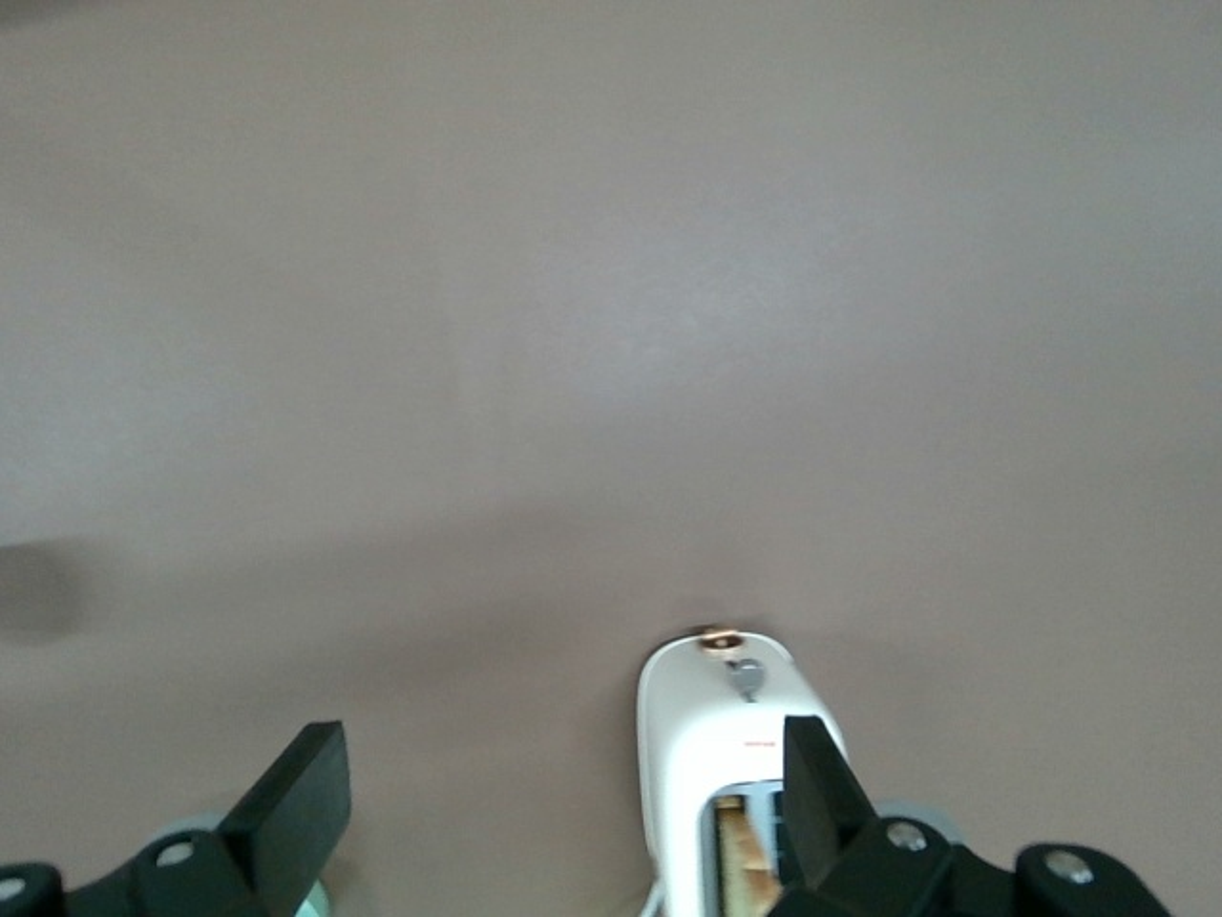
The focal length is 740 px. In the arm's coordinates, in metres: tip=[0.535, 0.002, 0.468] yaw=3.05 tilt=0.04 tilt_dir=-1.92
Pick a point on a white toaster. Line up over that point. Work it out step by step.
White toaster: at (737, 763)
Where the gripper would land: (592, 487)
Gap right in the image: about 0.097 m
Gap up in the image: about -0.173 m
Image right, in the arm's axes = (cos(yaw), sin(yaw)) = (cos(3.05), sin(3.05)) = (-0.996, 0.091)
Image up, in the arm's axes = (-sin(yaw), cos(yaw)) = (-0.091, -0.996)
Move = gap right * image right + gap up * image up = 0.097 * (-0.996, 0.091) + (-0.173) * (-0.091, -0.996) = (-0.081, 0.181) m
New position = tip + move = (0.535, 0.002) + (-0.081, 0.181) = (0.454, 0.183) m
Distance to move = sqrt((-0.081)^2 + 0.181^2) = 0.198 m
Lined up to begin with (within 0.02 m)? 0.198 >= 0.02, so no
